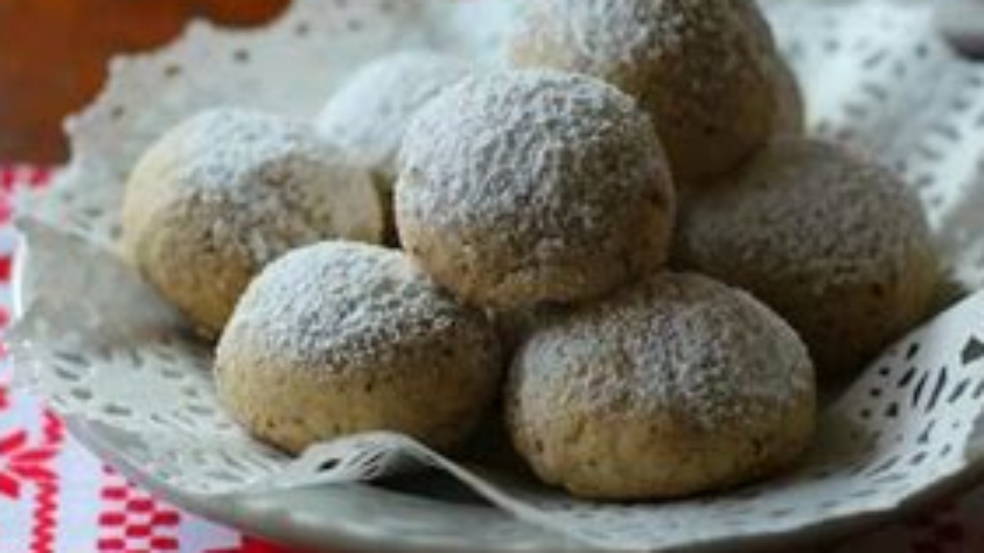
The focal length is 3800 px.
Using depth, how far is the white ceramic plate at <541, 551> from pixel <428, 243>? approx. 5.2 cm
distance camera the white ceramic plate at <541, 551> approx. 49.5 cm
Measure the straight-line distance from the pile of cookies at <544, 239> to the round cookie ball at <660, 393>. approx. 2.7 cm
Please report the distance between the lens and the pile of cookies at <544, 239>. approx. 51.8 cm
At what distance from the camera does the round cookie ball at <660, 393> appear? approx. 51.0 cm
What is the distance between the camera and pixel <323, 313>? approx. 51.9 cm
